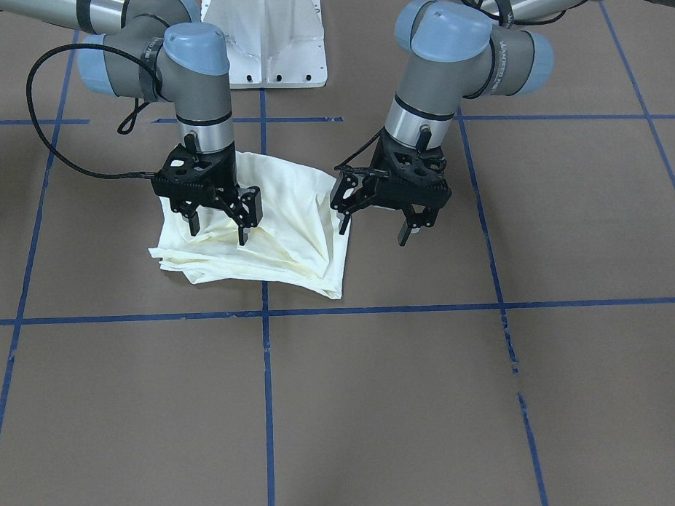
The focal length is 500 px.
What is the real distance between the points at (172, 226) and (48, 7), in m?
0.374
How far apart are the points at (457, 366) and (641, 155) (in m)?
0.607
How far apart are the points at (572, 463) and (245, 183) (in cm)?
68.5
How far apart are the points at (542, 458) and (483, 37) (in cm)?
60.9
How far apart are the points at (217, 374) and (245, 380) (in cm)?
4.5
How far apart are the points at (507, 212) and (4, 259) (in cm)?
89.4
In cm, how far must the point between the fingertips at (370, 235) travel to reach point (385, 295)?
15.3
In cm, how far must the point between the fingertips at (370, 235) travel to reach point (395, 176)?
18.4
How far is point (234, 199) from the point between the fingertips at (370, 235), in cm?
21.1
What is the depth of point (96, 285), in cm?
84.3
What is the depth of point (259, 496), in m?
0.721
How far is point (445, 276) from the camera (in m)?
0.880
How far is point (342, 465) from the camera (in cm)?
73.7
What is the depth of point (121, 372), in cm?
78.2
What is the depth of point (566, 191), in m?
0.964
